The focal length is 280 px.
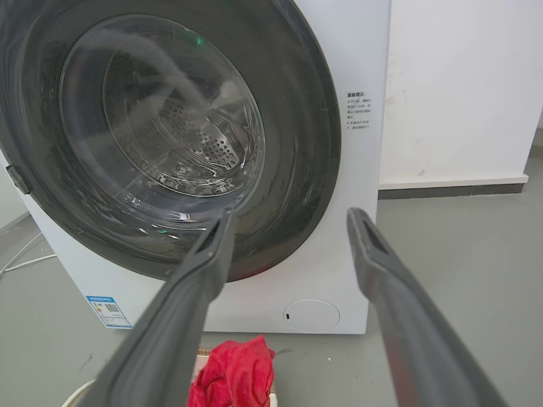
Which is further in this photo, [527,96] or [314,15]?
[527,96]

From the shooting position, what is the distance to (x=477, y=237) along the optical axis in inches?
31.35

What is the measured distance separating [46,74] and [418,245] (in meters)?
0.907

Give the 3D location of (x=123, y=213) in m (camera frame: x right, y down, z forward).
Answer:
(-0.249, 0.017, 0.482)

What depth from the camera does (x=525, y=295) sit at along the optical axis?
0.612 m

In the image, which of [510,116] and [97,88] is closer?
[97,88]

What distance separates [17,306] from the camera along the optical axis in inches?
34.20

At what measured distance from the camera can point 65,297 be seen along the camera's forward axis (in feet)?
2.864

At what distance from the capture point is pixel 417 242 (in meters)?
0.827

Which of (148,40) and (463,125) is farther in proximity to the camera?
(463,125)

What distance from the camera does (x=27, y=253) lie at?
44.05 inches

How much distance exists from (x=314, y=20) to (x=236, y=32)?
0.087 metres

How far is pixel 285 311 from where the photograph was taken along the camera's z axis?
0.574 metres

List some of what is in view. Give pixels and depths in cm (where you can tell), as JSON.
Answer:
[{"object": "garment", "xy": [234, 367], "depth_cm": 43.7}, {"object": "washer", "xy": [361, 56], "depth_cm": 31.2}, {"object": "basket", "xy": [202, 353]}]

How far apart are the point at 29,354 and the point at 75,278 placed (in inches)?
12.04

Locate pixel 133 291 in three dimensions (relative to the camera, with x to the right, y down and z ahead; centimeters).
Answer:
(-29.8, 19.1, 61.7)

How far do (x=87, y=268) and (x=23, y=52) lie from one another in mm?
408

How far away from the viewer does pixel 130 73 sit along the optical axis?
1.310 feet
